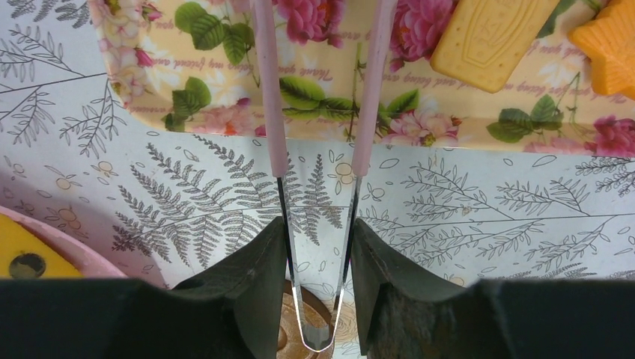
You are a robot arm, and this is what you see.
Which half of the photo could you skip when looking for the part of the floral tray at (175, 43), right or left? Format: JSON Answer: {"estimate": "right"}
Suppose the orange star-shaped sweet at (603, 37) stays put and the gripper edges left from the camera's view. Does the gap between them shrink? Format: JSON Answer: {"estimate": "no"}
